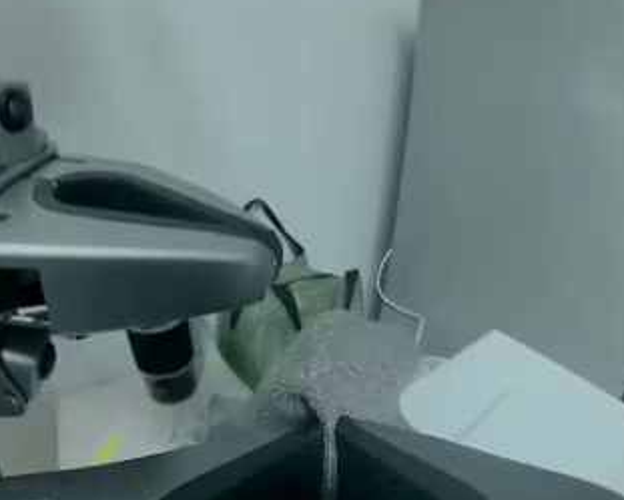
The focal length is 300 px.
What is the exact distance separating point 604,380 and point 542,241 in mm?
280

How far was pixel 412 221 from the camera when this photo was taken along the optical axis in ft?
2.069

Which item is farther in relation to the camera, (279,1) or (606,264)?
(279,1)

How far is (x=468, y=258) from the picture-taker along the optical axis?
54.9 cm

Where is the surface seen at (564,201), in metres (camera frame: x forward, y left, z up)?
(0.399, -0.410, 0.082)

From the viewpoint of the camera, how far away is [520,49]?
0.392 metres

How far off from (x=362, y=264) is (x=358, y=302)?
0.888 feet

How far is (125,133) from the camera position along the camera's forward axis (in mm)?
442

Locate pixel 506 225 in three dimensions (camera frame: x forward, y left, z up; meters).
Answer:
(0.482, -0.348, 0.045)

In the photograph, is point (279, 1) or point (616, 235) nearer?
point (616, 235)

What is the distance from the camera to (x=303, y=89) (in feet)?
1.913

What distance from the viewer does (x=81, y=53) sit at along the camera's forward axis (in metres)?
0.363

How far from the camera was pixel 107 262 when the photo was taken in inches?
3.36

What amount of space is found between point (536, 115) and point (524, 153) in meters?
0.068

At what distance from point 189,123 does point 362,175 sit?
0.414 meters

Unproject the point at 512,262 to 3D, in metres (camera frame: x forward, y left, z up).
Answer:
(0.485, -0.364, -0.020)

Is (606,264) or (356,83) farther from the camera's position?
(356,83)

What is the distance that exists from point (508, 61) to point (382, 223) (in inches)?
19.67

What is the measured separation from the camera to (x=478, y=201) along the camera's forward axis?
514 mm

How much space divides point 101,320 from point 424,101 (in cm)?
63.4

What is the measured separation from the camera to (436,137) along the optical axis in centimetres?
55.0
